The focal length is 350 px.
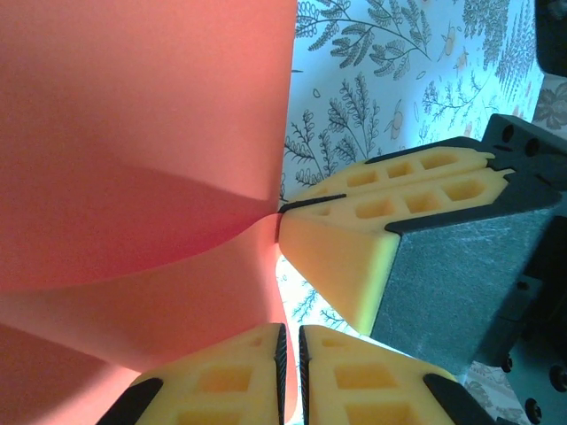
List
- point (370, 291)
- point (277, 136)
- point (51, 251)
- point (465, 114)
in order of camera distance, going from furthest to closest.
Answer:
point (465, 114)
point (277, 136)
point (370, 291)
point (51, 251)

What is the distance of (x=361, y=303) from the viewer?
0.09 m

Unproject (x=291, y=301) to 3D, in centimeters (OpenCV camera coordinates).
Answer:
(0.2, 3.6, 14.2)

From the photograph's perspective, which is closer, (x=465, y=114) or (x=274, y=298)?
(x=274, y=298)

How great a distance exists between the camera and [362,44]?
5.19 inches

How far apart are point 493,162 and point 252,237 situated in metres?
0.08

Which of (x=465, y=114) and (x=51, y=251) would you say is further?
(x=465, y=114)

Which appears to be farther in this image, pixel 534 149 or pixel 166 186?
pixel 534 149

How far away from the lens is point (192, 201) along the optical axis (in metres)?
0.09

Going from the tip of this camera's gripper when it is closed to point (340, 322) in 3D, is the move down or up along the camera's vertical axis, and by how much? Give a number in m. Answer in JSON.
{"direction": "down", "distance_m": 0.024}

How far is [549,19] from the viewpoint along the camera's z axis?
9.9cm

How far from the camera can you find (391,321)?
9.4 cm

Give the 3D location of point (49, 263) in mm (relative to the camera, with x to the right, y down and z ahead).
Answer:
(-46, 10, 66)

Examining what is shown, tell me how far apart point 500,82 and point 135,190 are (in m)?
0.34

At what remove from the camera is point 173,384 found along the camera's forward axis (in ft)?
0.20

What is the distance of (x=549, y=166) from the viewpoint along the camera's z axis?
0.298 ft

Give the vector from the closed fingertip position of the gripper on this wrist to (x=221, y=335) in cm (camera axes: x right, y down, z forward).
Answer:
(-2.2, 0.4, 1.3)

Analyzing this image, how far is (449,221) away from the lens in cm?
8.0

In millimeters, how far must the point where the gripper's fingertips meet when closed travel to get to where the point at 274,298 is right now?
33

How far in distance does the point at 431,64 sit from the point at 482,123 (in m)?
0.14

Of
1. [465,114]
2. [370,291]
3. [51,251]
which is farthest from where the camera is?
[465,114]

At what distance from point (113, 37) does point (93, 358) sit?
7.0 centimetres

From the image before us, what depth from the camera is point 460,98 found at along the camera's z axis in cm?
23.3

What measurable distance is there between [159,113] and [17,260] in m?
0.04

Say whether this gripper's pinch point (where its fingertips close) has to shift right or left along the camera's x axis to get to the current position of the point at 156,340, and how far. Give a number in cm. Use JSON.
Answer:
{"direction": "left", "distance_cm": 3.6}

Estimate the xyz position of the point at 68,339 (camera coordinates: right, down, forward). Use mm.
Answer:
(-47, 27, 74)

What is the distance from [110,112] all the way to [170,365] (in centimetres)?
5.2
